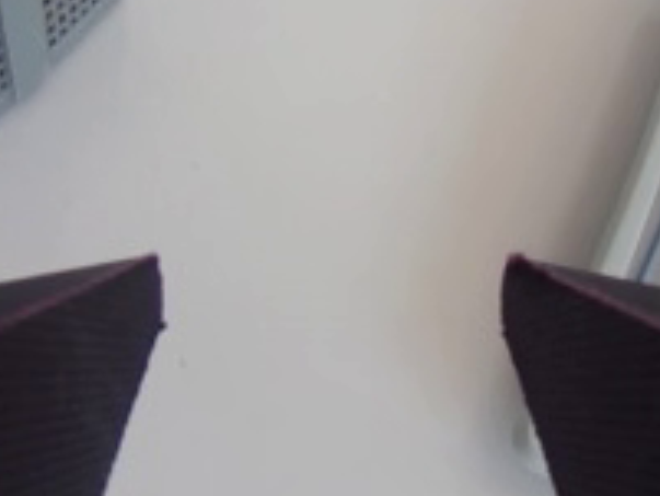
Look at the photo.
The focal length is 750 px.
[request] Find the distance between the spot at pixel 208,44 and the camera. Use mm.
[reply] Estimated at 321 millimeters.
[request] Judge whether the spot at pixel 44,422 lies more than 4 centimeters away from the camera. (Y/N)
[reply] Y
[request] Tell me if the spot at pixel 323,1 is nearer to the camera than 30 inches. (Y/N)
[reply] Y
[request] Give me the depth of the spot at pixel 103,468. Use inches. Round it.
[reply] It's roughly 4 inches from the lens.
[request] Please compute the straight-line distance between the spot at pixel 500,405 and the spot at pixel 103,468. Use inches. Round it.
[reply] 8 inches or so.
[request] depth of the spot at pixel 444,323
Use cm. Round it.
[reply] It's about 29 centimeters away.
